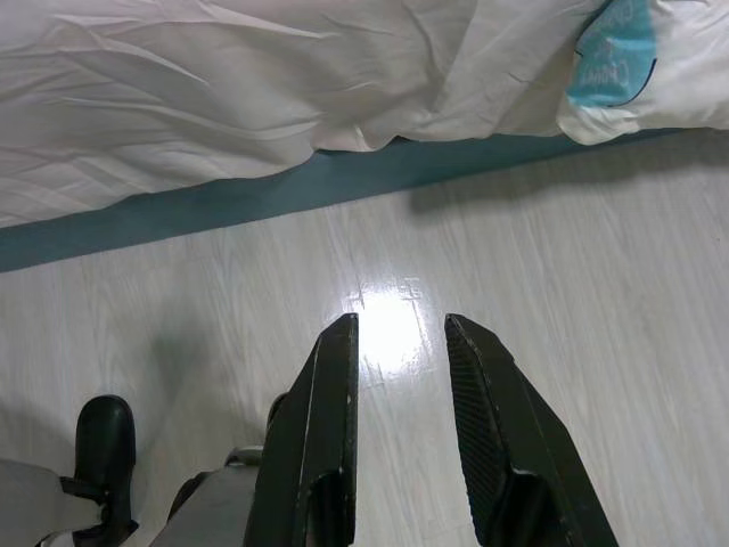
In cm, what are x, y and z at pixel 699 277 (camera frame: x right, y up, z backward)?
(54.9, -1.8, -73.9)

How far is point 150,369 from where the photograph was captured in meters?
0.620

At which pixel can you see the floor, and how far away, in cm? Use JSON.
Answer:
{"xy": [546, 285], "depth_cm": 70.0}

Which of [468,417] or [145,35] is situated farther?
[145,35]

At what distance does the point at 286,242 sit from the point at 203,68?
1.207 feet

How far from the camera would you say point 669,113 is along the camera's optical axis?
34.4 centimetres

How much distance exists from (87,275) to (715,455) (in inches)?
38.06

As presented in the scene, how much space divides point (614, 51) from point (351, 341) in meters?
0.329

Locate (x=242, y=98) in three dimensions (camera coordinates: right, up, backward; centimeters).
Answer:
(-9.4, 12.9, -34.6)

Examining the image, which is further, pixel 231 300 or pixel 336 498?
pixel 231 300

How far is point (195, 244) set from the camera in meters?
0.651

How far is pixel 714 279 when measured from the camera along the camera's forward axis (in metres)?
0.742

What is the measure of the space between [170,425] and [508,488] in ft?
2.101

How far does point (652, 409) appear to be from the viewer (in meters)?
0.690

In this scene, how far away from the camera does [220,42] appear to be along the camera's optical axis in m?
0.296

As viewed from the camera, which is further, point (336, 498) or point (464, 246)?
point (464, 246)

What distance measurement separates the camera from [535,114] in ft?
1.492

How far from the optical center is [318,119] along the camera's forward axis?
40.2cm
